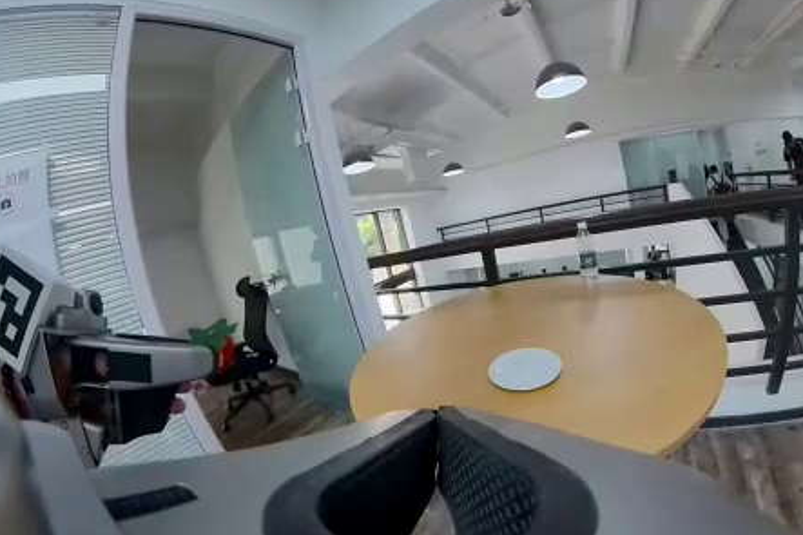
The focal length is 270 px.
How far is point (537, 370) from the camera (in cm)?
53.7
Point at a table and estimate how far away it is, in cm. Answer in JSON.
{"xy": [644, 330], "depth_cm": 55.8}
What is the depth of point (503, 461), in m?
0.066
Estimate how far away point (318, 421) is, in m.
1.725
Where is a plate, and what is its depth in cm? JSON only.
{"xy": [526, 370], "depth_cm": 55.1}
